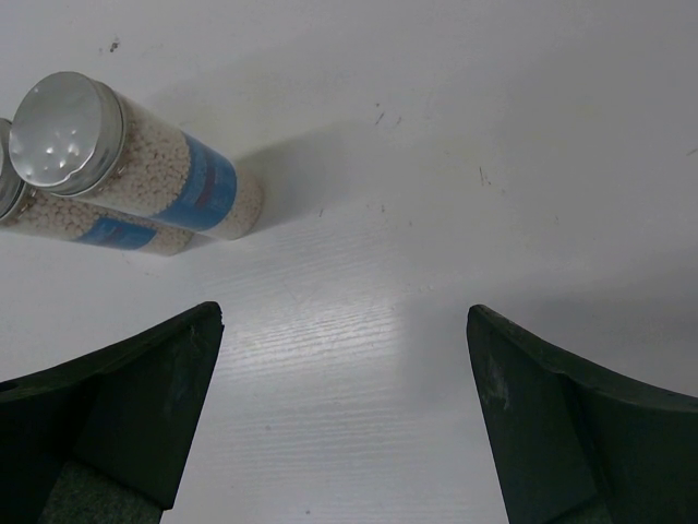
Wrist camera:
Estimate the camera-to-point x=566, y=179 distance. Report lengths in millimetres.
271 mm.
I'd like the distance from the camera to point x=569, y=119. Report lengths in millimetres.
274 mm.
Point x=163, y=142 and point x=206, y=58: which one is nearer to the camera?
Point x=163, y=142.
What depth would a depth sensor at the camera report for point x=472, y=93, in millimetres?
294 mm.
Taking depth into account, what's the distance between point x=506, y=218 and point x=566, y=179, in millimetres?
44 mm.
